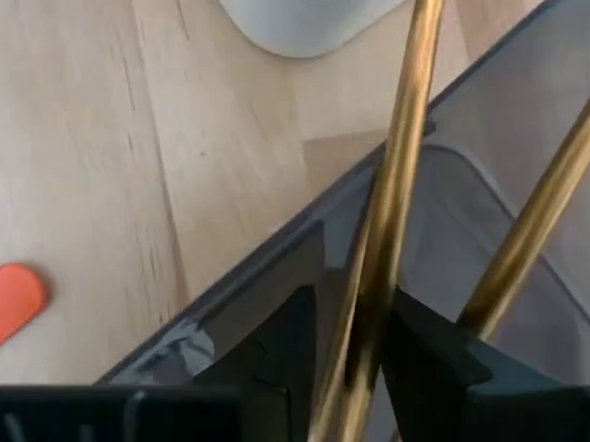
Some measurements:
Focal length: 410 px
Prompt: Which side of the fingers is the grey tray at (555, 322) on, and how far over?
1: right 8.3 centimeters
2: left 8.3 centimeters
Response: 1

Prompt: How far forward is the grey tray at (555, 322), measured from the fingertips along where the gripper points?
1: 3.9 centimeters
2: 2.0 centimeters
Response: 1

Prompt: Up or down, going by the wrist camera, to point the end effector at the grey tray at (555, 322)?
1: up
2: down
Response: 2

